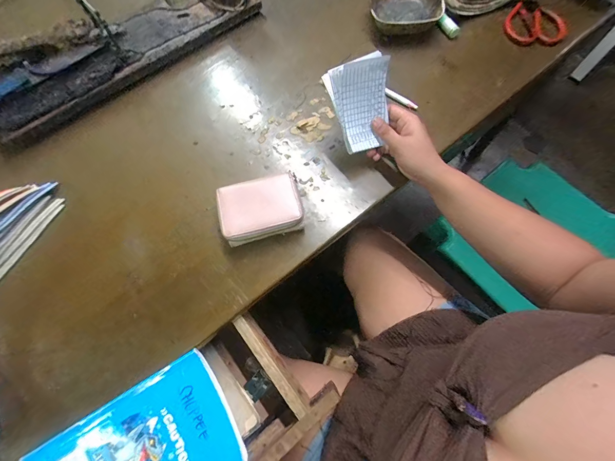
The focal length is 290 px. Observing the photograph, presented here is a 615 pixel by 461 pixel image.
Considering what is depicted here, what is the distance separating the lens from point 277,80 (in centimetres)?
52.2

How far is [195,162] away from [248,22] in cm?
33.1

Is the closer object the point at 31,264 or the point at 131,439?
the point at 131,439

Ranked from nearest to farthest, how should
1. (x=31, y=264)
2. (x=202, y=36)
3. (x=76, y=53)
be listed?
(x=31, y=264) < (x=76, y=53) < (x=202, y=36)

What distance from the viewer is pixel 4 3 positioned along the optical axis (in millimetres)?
717

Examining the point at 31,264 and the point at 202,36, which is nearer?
the point at 31,264

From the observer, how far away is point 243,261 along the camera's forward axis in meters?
0.402

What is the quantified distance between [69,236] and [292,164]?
349mm

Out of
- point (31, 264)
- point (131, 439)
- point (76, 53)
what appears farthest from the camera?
point (76, 53)

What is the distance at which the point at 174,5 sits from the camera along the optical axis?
0.566 m

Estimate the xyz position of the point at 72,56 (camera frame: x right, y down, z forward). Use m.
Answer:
(-0.390, -0.289, 0.484)

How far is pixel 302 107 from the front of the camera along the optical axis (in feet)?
1.632

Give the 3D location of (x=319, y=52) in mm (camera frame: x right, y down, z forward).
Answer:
(23, -343, 560)

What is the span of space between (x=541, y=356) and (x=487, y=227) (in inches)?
8.43

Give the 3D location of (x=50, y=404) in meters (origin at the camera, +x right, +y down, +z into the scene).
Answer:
(-0.310, 0.210, 0.352)

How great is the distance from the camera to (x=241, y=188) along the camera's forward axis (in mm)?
405

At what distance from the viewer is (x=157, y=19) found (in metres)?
0.552

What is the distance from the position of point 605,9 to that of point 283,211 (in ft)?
2.327

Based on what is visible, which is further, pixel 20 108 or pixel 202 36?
pixel 202 36

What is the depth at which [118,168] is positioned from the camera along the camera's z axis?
1.542 ft

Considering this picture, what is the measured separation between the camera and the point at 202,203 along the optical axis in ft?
1.443

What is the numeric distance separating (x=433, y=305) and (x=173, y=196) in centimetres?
44.8

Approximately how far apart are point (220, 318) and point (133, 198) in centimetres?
23.3
